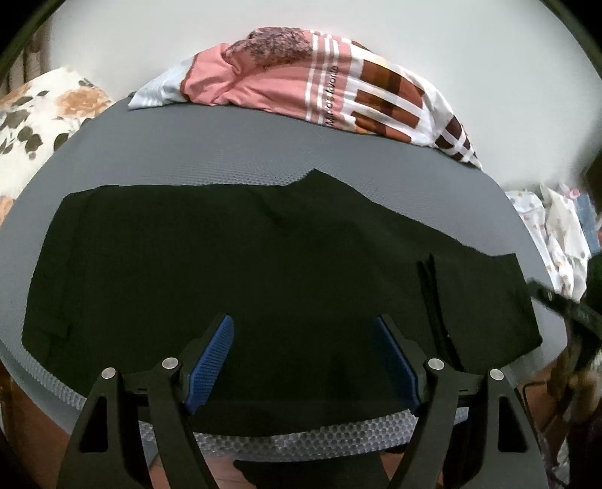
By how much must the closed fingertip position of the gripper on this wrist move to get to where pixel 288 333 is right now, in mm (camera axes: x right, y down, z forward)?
(-9, 22, 26)

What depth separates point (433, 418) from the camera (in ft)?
0.146

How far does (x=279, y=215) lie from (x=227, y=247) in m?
0.055

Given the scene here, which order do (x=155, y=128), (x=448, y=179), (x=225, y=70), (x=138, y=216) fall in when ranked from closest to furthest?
(x=138, y=216)
(x=155, y=128)
(x=225, y=70)
(x=448, y=179)

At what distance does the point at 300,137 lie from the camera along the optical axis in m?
0.343

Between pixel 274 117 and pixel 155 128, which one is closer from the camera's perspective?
pixel 155 128

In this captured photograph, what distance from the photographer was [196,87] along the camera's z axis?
0.338 meters

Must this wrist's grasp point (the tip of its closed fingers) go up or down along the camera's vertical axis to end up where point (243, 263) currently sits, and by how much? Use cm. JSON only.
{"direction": "up", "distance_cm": 2.8}

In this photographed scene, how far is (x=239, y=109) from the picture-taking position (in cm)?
37.5

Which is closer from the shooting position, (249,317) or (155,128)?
(249,317)

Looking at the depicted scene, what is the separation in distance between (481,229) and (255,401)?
17.12 inches

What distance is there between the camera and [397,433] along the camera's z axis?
12.7 centimetres

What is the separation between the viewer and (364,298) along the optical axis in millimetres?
189

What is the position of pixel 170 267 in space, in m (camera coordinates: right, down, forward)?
(-0.104, 0.011, 0.161)

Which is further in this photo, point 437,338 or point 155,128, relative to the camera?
point 155,128

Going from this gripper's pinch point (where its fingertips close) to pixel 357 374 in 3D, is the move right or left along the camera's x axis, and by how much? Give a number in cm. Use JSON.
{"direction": "right", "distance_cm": 4.0}

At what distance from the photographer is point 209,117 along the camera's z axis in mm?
336

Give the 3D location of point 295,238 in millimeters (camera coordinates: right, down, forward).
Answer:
(-5, -14, 202)

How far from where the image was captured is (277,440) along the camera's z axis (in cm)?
11.3

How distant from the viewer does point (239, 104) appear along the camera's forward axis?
1.234 ft

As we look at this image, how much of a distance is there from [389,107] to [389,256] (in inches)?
14.51

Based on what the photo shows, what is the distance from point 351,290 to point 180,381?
15.3 cm

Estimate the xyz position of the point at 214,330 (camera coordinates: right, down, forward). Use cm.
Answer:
(-4.0, 3.4, 9.5)

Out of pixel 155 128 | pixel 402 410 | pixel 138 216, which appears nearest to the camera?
pixel 402 410

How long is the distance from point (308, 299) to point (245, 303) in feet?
0.159

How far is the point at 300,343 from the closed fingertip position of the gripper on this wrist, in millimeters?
36

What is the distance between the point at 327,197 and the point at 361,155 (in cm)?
17.5
